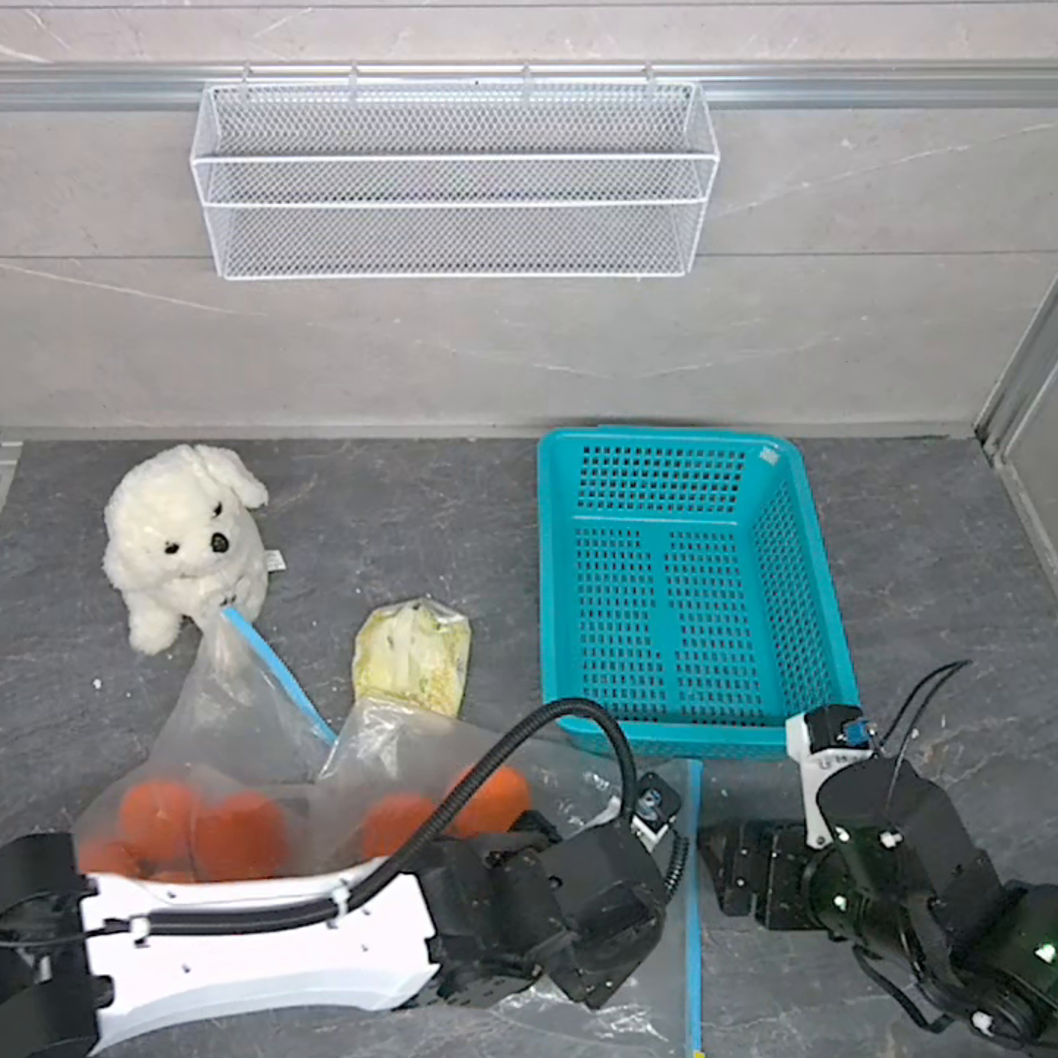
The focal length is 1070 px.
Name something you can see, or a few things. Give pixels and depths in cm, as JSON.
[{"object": "white plush dog", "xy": [185, 540], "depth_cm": 91.6}]
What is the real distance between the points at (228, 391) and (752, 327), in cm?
58.6
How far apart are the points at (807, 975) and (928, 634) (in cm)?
37.9
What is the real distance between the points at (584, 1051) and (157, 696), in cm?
49.2
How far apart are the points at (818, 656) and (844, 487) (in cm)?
31.0
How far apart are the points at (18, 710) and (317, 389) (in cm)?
47.5
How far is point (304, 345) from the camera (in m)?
1.17
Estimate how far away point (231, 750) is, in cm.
97.7
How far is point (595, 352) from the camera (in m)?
1.19
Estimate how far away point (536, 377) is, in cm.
120.9
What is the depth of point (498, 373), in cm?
121.3
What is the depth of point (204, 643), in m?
0.99
